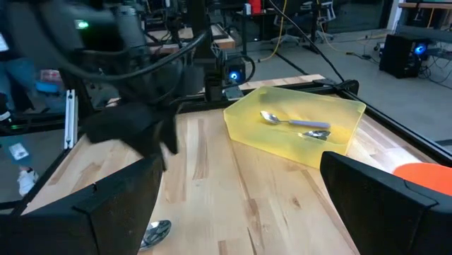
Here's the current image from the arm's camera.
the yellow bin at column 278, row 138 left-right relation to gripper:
right
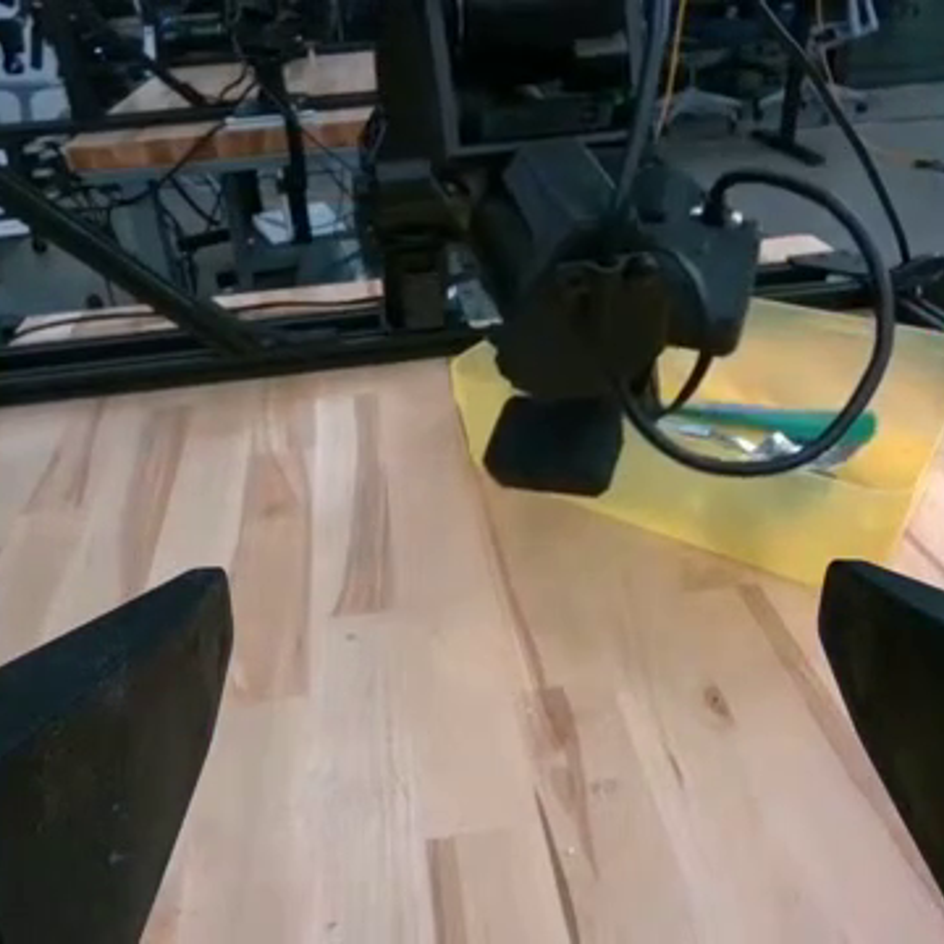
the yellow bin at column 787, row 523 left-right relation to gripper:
right
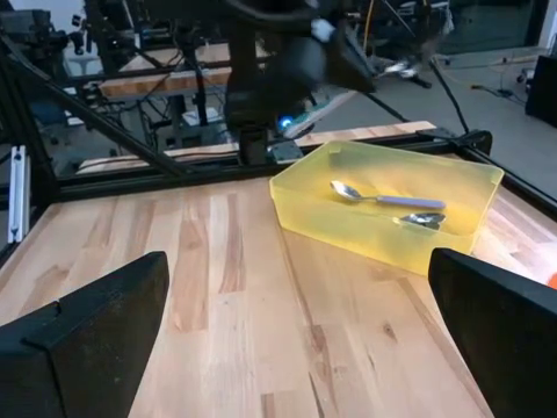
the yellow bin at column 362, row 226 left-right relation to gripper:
right
